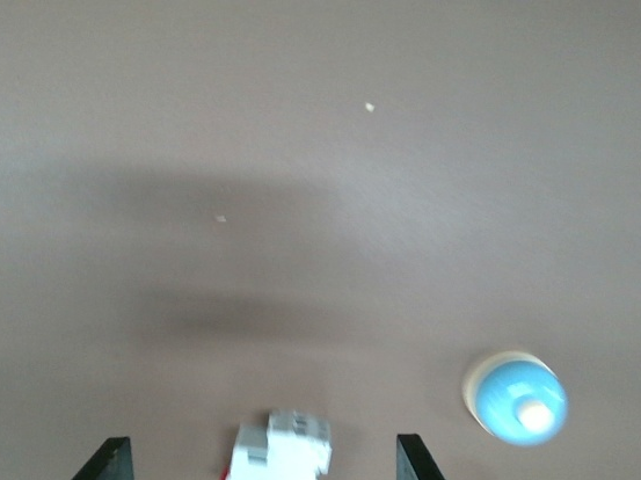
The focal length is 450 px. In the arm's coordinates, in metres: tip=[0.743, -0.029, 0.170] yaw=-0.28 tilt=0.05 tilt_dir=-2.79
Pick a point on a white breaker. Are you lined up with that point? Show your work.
White breaker: pixel (279, 460)
Where the gripper would land: (286, 327)
Gap right in the image ≈ -0.003 m
Gap up in the image ≈ -0.086 m
Image right, in the arm's axes = (cos(yaw), sin(yaw)) = (cos(-0.28), sin(-0.28)) = (0.961, -0.276)
Image up, in the arm's axes = (-sin(yaw), cos(yaw)) = (0.276, 0.961)
Move = gap right * image right + gap up * image up = -0.003 * (0.961, -0.276) + (-0.086) * (0.276, 0.961) = (-0.027, -0.082) m
Goal = tip + move = (0.743, -0.029) + (-0.027, -0.082) = (0.716, -0.111) m
Length of the move = sqrt((-0.027)^2 + (-0.082)^2) = 0.086 m
Lined up (within 0.02 m)? 0.086 >= 0.02, so no
